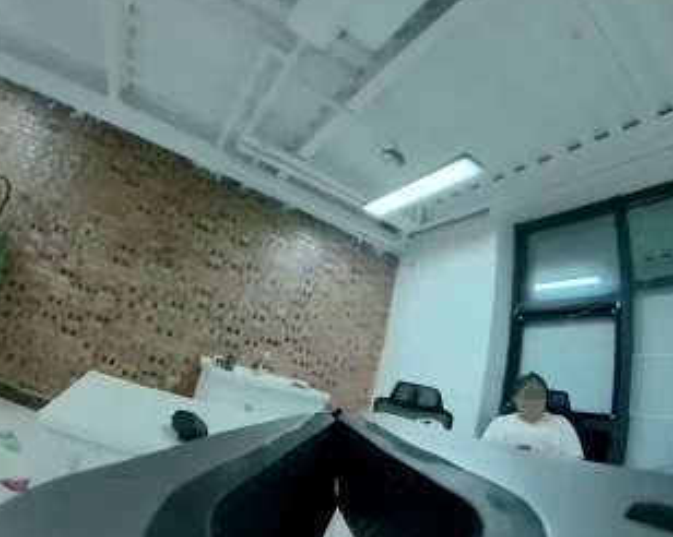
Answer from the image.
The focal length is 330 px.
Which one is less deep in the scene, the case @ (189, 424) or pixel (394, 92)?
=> the case @ (189, 424)
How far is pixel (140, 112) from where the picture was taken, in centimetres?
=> That's 254.3 cm.
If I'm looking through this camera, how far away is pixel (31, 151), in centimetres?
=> About 203.9 cm from the camera.
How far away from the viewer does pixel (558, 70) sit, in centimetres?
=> It's 158.7 cm away.
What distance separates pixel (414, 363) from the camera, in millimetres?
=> It's roughly 3049 mm from the lens.
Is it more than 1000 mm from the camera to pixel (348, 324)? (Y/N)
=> Y.
